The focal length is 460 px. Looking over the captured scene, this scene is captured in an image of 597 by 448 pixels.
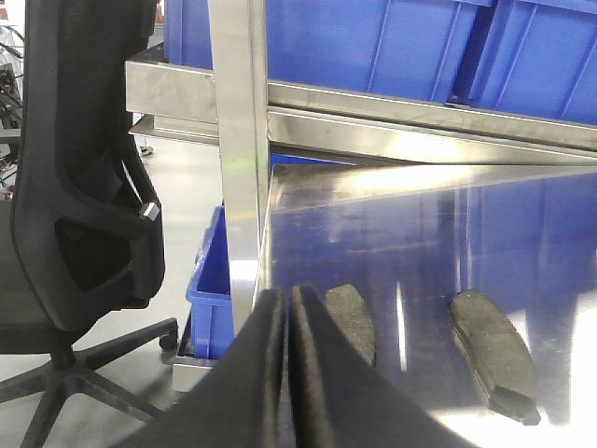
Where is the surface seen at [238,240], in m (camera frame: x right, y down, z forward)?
(-0.068, 0.054, 0.669)

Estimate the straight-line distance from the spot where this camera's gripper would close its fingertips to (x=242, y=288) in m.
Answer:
0.60

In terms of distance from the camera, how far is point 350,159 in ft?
2.08

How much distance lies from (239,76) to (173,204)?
1695mm

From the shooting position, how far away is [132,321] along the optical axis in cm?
148.1

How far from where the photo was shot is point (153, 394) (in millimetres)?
1251

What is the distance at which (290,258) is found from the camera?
1.386 ft

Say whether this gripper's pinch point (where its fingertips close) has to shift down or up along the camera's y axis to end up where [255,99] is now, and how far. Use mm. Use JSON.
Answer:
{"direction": "up", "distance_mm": 161}

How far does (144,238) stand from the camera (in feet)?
2.97

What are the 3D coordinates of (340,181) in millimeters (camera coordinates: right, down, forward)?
(69, -27, 569)

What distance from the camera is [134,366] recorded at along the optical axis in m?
1.34

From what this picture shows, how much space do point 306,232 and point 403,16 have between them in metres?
0.39

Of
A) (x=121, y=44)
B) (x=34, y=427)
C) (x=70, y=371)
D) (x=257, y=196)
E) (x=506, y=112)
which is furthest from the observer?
(x=70, y=371)

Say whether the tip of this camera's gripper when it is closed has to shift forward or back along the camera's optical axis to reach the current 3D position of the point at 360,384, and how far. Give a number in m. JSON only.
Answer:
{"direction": "back", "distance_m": 0.044}

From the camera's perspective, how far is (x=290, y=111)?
60.2 centimetres

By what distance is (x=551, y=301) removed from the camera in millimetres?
366

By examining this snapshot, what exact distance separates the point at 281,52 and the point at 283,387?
60.5 centimetres

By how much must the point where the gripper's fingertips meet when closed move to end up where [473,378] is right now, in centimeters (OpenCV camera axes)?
(12.1, 8.3, 17.8)

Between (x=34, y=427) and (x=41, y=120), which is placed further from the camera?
(x=34, y=427)

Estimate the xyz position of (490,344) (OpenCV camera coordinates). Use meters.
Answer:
(0.138, 0.095, 0.312)

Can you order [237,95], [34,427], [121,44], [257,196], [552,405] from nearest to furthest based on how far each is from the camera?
[552,405] < [237,95] < [257,196] < [121,44] < [34,427]

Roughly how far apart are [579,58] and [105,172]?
843 mm

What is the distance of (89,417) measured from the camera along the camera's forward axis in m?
1.18

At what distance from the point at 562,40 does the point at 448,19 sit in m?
0.16

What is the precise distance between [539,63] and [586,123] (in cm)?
12.7

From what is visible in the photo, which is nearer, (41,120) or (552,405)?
(552,405)

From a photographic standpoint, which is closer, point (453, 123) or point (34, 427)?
point (453, 123)
